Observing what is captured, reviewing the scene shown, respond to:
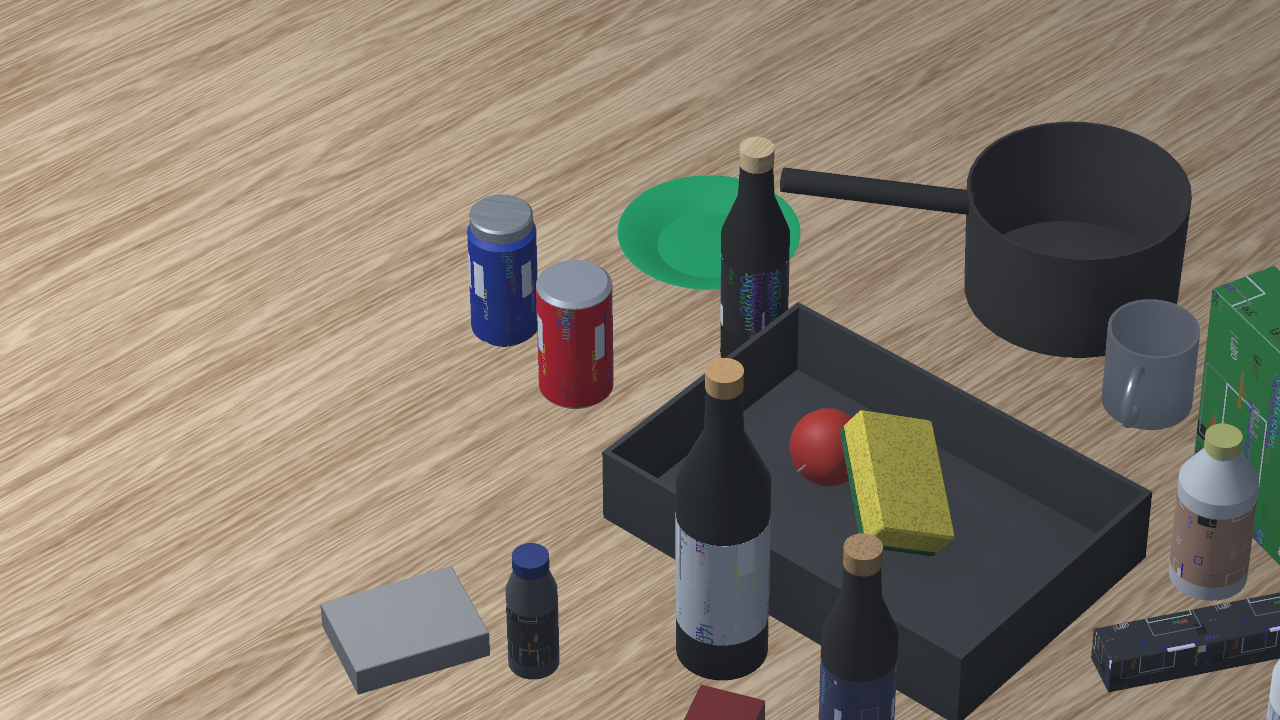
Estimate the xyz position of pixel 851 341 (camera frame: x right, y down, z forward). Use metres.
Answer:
(0.184, -0.016, 3.534)

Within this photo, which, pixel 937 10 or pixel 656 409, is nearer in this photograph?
pixel 656 409

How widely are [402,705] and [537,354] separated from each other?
1.476ft

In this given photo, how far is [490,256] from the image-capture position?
11.691 ft

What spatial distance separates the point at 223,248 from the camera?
3.746 metres

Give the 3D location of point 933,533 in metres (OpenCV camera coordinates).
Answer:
(0.245, 0.145, 3.387)

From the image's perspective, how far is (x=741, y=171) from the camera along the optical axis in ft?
11.443

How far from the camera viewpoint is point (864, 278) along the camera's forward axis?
370.7 cm

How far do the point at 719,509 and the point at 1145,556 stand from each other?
43.2 centimetres

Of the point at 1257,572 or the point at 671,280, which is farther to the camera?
the point at 671,280

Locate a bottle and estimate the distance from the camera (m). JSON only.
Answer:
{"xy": [859, 641], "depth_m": 3.130}

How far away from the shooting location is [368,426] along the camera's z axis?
140.01 inches

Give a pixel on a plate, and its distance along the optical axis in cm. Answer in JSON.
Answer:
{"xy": [685, 229], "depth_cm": 375.7}

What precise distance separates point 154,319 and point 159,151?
249 millimetres

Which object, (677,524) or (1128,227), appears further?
(1128,227)

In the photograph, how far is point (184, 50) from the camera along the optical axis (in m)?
3.982

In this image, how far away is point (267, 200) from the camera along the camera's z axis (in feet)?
12.468

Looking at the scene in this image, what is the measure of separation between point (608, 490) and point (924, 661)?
338 millimetres

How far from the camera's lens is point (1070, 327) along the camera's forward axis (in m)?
3.597
